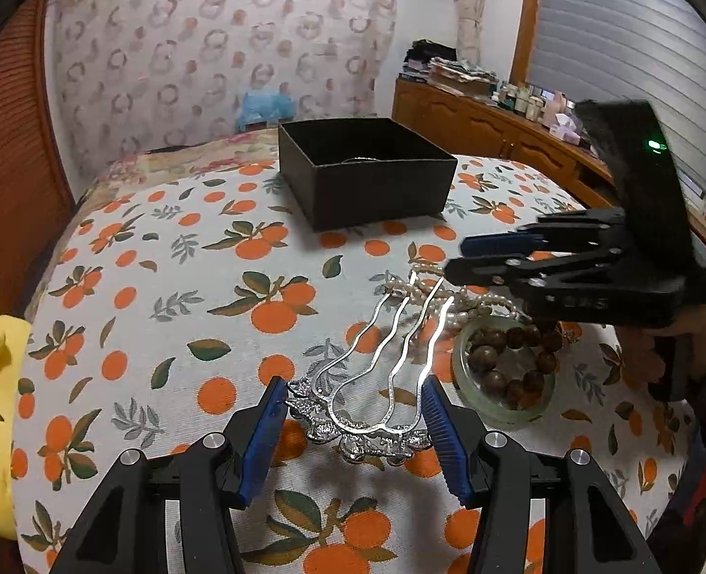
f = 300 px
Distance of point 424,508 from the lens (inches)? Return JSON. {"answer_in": 4.1}
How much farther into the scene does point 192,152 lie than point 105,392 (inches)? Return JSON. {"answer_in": 38.3}
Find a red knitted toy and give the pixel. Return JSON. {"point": null}
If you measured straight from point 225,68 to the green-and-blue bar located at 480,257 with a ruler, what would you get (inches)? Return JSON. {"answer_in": null}
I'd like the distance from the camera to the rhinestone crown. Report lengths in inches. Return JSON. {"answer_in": 4.4}
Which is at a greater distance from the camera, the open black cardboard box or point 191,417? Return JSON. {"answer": "open black cardboard box"}
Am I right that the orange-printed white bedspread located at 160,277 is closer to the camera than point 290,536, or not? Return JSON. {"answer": false}
